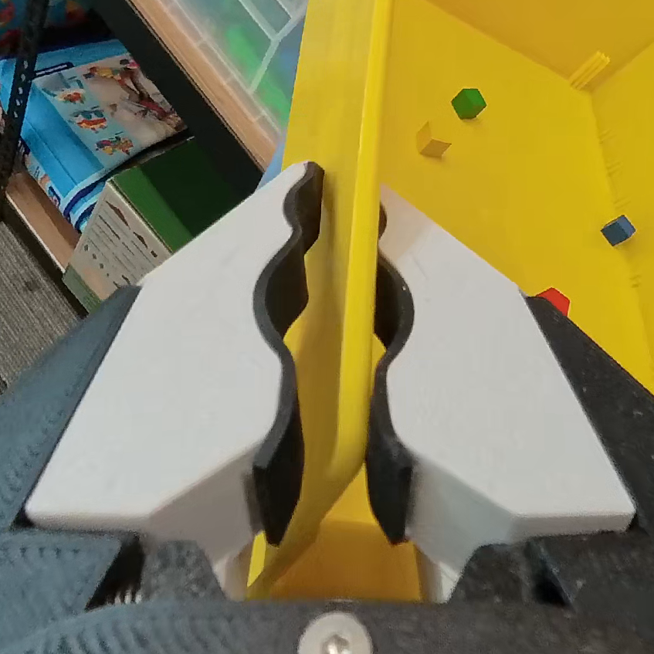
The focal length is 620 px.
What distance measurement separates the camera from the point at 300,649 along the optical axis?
5.6cm

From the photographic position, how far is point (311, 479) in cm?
10.9

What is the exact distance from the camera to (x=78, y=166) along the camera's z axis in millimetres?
1006

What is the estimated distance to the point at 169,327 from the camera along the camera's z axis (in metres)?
0.089

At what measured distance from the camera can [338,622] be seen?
0.057 metres
